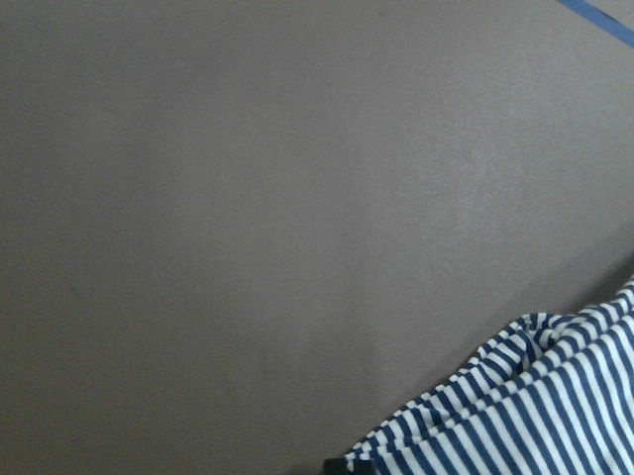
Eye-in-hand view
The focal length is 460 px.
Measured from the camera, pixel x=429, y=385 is 180 millimeters away.
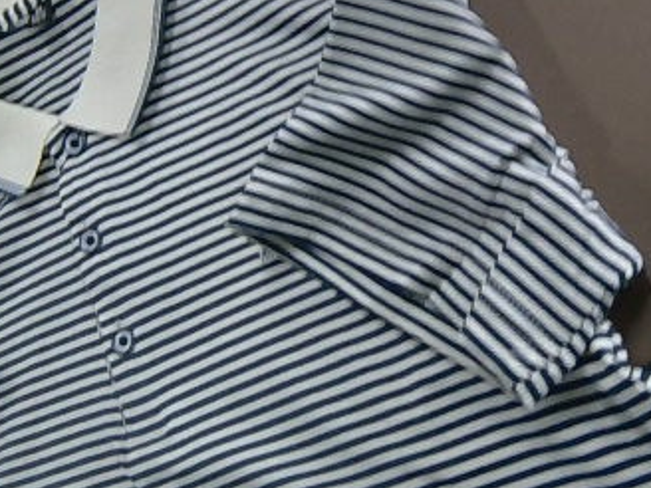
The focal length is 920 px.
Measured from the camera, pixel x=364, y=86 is 364 millimeters away.
